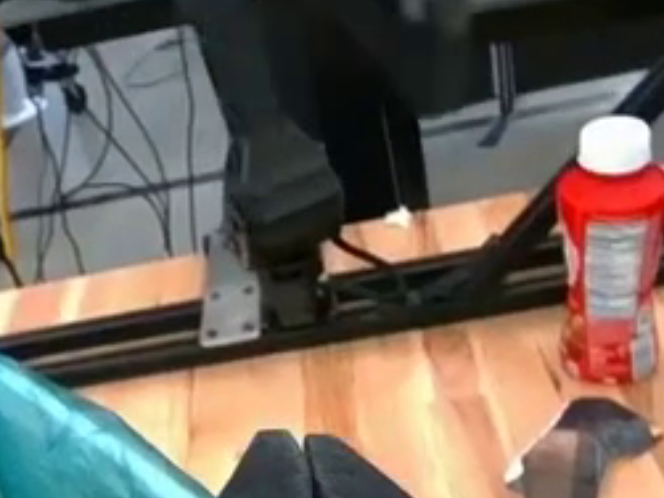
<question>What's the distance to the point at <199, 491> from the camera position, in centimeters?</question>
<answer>20.1 cm</answer>
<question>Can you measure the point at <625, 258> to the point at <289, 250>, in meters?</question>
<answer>0.242 m</answer>
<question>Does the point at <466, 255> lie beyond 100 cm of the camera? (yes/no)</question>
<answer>no</answer>
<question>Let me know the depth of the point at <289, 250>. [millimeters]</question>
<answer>672 mm</answer>
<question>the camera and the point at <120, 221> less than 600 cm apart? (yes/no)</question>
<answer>yes</answer>
